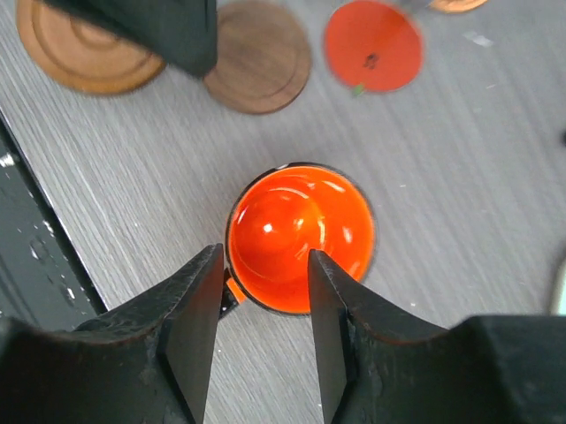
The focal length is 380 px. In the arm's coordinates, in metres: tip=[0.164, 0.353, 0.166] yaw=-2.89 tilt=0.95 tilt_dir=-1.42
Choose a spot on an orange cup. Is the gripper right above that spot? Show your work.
Orange cup: at (300, 211)
Going straight down, the gripper lands at: (240, 247)
Error right in the picture ≈ 0.043 m
Error up in the picture ≈ 0.027 m
Picture right, in the arm's axes = (cos(yaw), sin(yaw)) = (cos(-2.89), sin(-2.89)) = (-0.969, -0.249)
Picture up, in the arm's axes = (-sin(yaw), cos(yaw)) = (0.249, -0.969)
Move = error right × picture right + error up × picture up = 0.043 × (-0.969, -0.249) + 0.027 × (0.249, -0.969) = (-0.035, -0.037) m
Goal = tip + move = (0.164, 0.353) + (-0.035, -0.037) = (0.129, 0.316) m
Distance to move = √((-0.035)² + (-0.037)²) = 0.051 m
Lined up (within 0.02 m)? 0.051 ≥ 0.02, so no
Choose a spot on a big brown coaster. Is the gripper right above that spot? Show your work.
Big brown coaster: at (95, 62)
Going straight down, the gripper lands at: (240, 247)
Error right in the picture ≈ -0.107 m
Error up in the picture ≈ 0.134 m
Picture right, in the arm's axes = (cos(yaw), sin(yaw)) = (cos(-2.89), sin(-2.89)) = (-0.969, -0.249)
Picture up, in the arm's axes = (-sin(yaw), cos(yaw)) = (0.249, -0.969)
Move = error right × picture right + error up × picture up = -0.107 × (-0.969, -0.249) + 0.134 × (0.249, -0.969) = (0.137, -0.103) m
Goal = tip + move = (0.164, 0.353) + (0.137, -0.103) = (0.301, 0.250) m
Distance to move = √(0.137² + (-0.103)²) = 0.171 m
Lined up (within 0.02 m)? 0.171 ≥ 0.02, so no
